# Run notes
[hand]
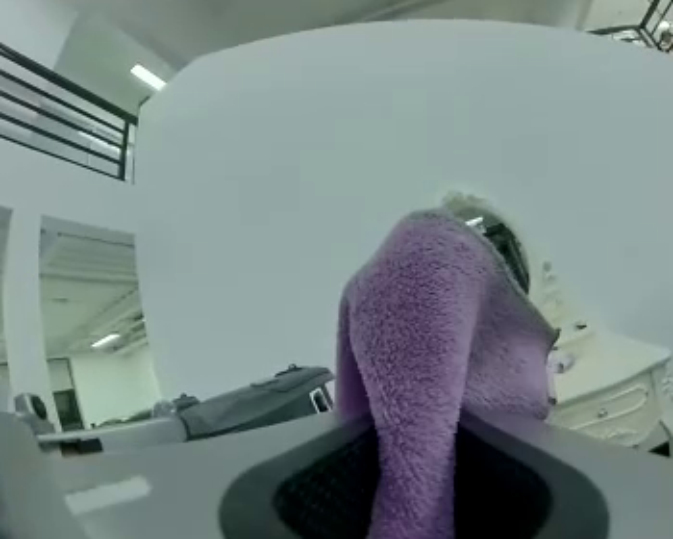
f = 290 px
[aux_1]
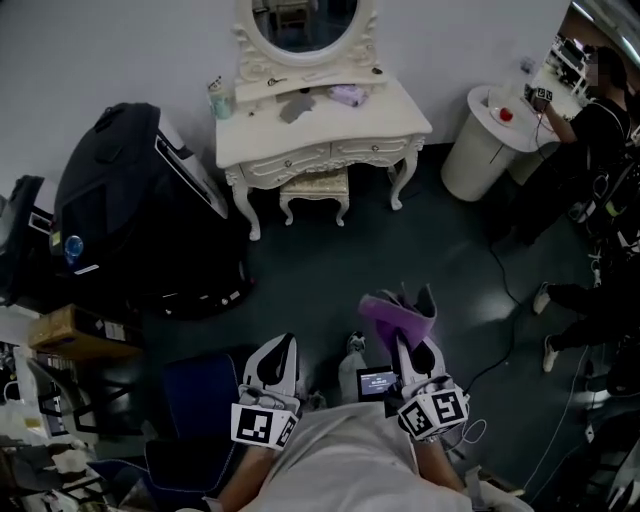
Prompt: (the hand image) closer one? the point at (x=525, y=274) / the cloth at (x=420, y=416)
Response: cloth at (x=420, y=416)

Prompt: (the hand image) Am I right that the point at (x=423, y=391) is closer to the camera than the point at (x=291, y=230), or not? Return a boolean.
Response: True

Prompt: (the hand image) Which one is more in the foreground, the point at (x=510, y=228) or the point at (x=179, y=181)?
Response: point at (x=510, y=228)

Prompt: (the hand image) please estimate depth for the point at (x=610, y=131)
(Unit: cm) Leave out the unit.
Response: 90.9

